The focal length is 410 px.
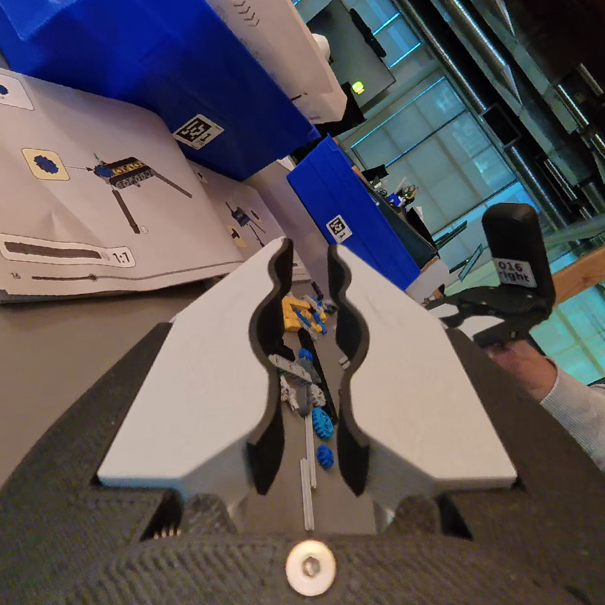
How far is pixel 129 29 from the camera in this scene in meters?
0.21

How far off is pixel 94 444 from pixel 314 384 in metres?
0.25

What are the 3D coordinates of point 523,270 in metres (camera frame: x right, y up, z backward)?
(0.204, 0.030, -0.372)

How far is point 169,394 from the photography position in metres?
0.08

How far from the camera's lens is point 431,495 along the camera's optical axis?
0.06m

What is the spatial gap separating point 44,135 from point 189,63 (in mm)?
101

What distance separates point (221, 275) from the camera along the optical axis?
0.25 m

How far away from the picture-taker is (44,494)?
0.212 feet

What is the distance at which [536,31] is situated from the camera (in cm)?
414.3

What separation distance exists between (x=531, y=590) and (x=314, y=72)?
1.115 ft

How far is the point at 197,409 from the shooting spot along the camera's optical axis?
0.251 ft

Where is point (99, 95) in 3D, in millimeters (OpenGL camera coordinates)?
(-119, 123, -245)

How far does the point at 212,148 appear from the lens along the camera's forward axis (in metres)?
0.36

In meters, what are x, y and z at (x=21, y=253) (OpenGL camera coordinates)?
(-0.101, 0.018, -0.154)

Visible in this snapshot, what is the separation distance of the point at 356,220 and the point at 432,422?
0.63m

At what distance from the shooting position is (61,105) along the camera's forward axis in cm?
21.9

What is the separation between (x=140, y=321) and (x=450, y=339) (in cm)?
15.2
